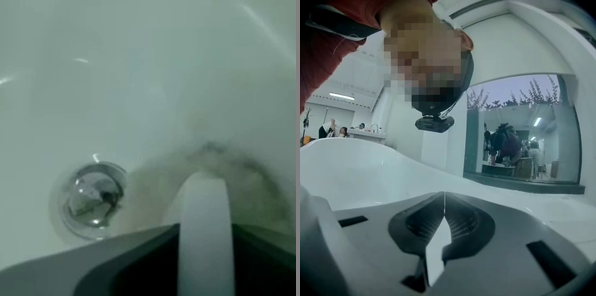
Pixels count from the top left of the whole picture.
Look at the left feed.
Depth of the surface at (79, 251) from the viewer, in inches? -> 2.9 in
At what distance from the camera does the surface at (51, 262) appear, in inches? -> 2.6 in
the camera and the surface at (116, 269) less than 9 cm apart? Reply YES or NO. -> YES
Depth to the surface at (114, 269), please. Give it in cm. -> 6.2 cm
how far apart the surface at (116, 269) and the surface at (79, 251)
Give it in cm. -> 2.0 cm
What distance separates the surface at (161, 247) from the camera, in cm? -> 8.1 cm
